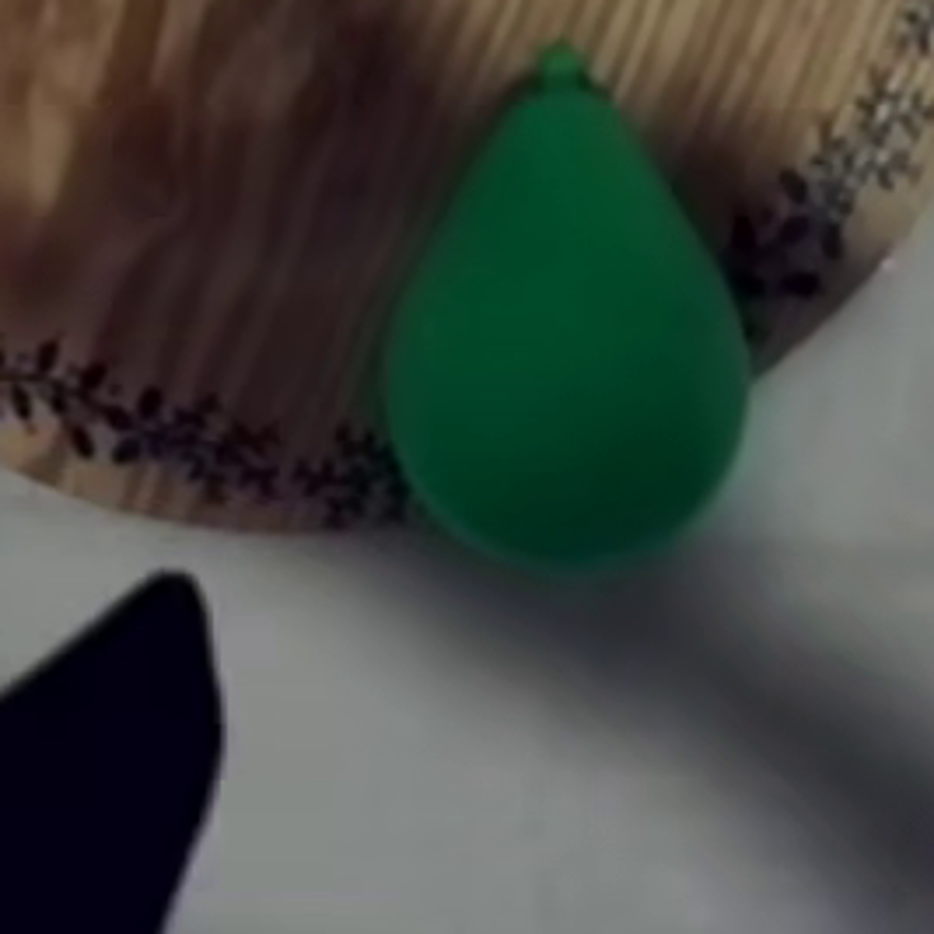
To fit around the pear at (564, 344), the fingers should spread 59 millimetres.
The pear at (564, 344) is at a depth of 203 millimetres.
